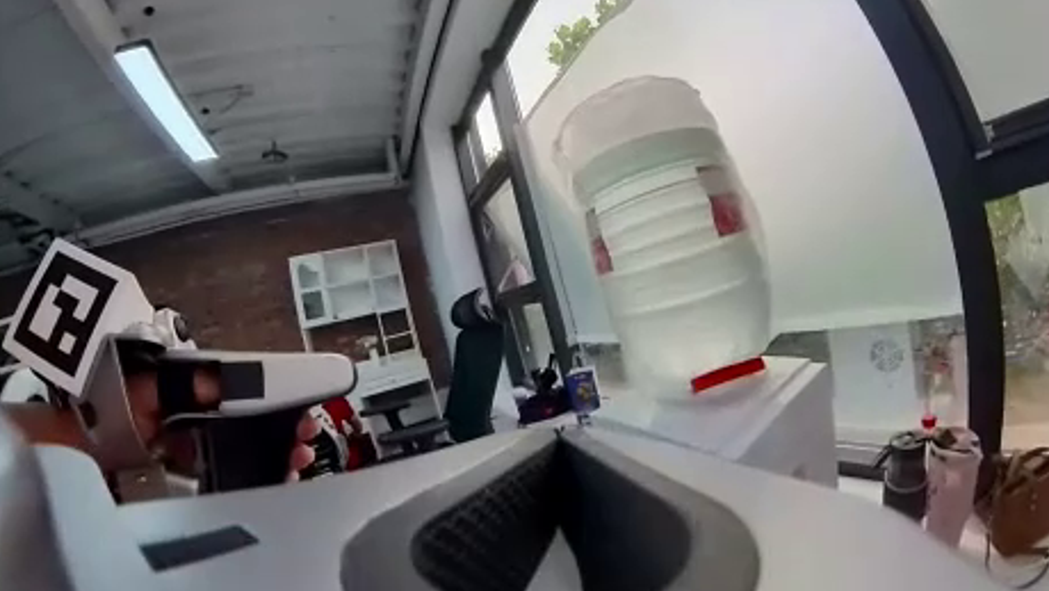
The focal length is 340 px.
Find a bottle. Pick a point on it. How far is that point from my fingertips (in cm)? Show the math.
Where the fingertips would meet: pixel (537, 422), depth: about 10.7 cm
Bottle: pixel (669, 243), depth: about 43.0 cm
Forward = object depth - fingertip depth = 43.0 - 10.7 = 32.3 cm
Right of the fingertips: about 14.8 cm
Down from the fingertips: about -7.5 cm
Straight-line distance = sqrt(forward^2 + right^2 + down^2) = sqrt(32.3^2 + 14.8^2 + (-7.5)^2) = 36.3 cm
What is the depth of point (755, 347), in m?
0.420
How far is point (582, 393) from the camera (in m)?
1.514
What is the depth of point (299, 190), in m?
2.708
